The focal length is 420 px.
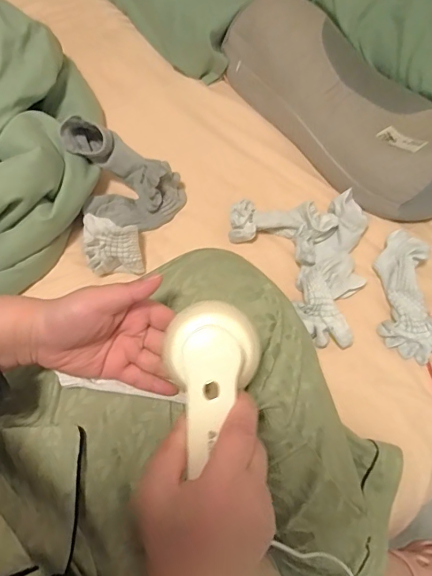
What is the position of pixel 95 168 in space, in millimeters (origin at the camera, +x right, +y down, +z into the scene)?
(-188, -184, 647)

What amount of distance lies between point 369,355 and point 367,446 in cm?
12.2

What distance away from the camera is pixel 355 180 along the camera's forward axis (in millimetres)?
659

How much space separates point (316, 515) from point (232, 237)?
1.219ft

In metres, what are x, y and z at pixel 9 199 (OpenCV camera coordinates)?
(-0.268, -0.114, 0.540)

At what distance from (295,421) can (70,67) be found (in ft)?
2.336

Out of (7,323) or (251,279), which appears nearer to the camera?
(7,323)

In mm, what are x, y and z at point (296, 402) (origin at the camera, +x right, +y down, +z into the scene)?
(76, 110, 405)

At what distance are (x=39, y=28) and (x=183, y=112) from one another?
0.264 metres

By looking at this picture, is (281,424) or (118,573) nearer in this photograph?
(118,573)

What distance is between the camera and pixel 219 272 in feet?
1.356

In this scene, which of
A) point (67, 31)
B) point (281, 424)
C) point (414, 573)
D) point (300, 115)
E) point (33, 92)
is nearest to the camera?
point (281, 424)

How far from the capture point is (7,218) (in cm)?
55.7

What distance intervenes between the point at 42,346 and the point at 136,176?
0.379 metres

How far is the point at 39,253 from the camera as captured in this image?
0.583 meters

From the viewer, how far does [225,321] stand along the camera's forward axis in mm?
321

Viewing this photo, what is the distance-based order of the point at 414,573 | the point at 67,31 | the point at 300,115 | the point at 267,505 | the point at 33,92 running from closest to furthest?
the point at 267,505
the point at 414,573
the point at 33,92
the point at 300,115
the point at 67,31

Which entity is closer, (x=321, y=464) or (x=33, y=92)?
(x=321, y=464)

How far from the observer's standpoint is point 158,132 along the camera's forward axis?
764mm

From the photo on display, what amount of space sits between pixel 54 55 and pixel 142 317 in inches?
21.50

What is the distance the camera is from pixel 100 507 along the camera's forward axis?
0.359 m

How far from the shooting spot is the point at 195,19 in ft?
2.476

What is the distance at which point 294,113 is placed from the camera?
72.3cm
